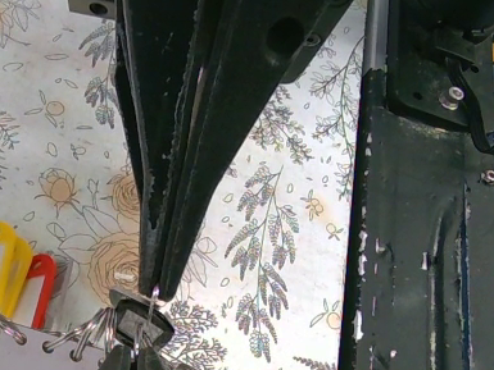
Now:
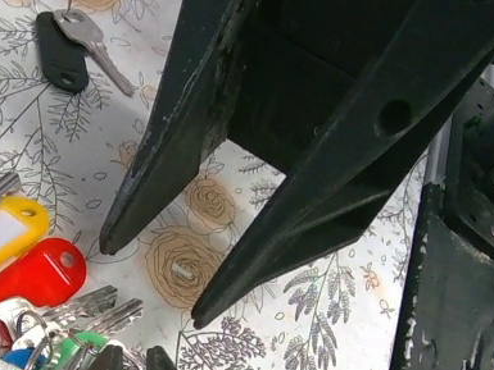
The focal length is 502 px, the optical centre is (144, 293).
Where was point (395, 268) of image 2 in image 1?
[339, 184]
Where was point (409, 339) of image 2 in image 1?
[362, 254]
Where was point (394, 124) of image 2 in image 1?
moved
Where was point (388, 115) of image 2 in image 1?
moved
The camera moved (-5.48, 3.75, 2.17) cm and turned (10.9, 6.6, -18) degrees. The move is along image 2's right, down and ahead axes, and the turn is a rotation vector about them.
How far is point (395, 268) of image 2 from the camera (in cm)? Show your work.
In image 1: (339, 184)
Lens distortion: small
Corrected for the turn = (339, 184) rotated by (-10.9, -6.6, 18) degrees = (282, 335)
Parallax in x = 282 - 395 = -113 px
Pixels from centre = 282 - 144 = 138 px
Depth = (focal length × move right - pixels from centre × move ahead) / parallax = (502 × (-5.48) - 138 × 2.17) / (-113) = (-2750.96 - 299.46) / (-113) = -3050.42 / (-113) = 27.0 cm
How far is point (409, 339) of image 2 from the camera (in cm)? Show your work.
In image 1: (362, 254)
Lens distortion: small
Corrected for the turn = (362, 254) rotated by (-10.9, -6.6, 18) degrees = (286, 407)
Parallax in x = 286 - 409 = -123 px
Pixels from centre = 286 - 144 = 142 px
Depth = (focal length × move right - pixels from centre × move ahead) / parallax = (502 × (-5.48) - 142 × 2.17) / (-123) = (-2750.96 - 308.14) / (-123) = -3059.1 / (-123) = 24.9 cm
